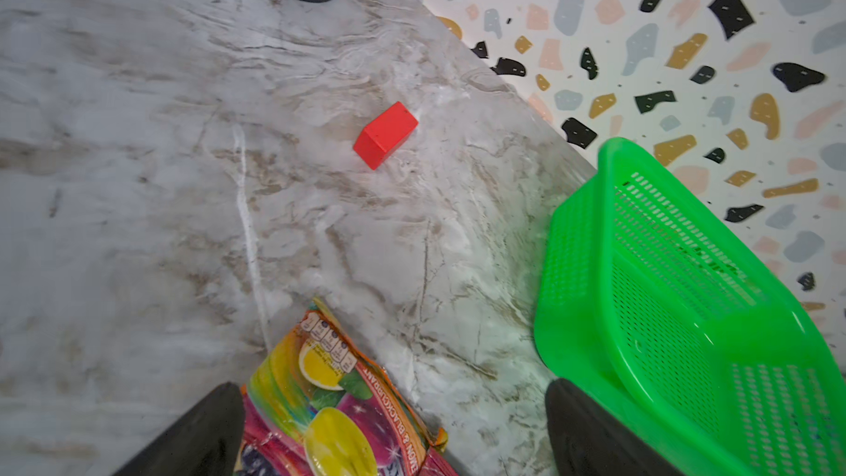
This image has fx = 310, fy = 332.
Question: What translation, sideways and vertical only, points the jaws at the end orange bag at [330, 436]?
Answer: 34 mm left, 84 mm down.

Question: With 20 mm more along my pointing direction, would I still be short of the end orange bag at [330, 436]? True or false?
Answer: True.

